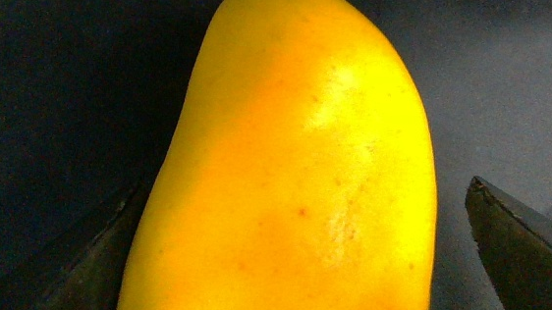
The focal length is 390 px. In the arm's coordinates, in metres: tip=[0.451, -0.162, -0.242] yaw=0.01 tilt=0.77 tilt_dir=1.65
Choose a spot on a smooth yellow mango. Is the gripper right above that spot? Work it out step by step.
Smooth yellow mango: at (286, 172)
Where the gripper would land: (297, 185)
Offset right in the picture ≈ -0.003 m
Offset up in the picture ≈ 0.001 m
Picture right, in the arm's axes = (cos(yaw), sin(yaw)) = (cos(0.01), sin(0.01)) = (1.000, 0.010)
Picture up, in the arm's axes = (-sin(yaw), cos(yaw)) = (-0.010, 1.000)
Move = offset right × picture right + offset up × picture up = -0.003 × (1.000, 0.010) + 0.001 × (-0.010, 1.000) = (-0.003, 0.001) m
New position = tip + move = (0.451, -0.162) + (-0.003, 0.001) = (0.448, -0.161) m
Distance to move = √((-0.003)² + 0.001²) = 0.003 m
Lined up (within 0.02 m)? 0.003 < 0.02, so yes
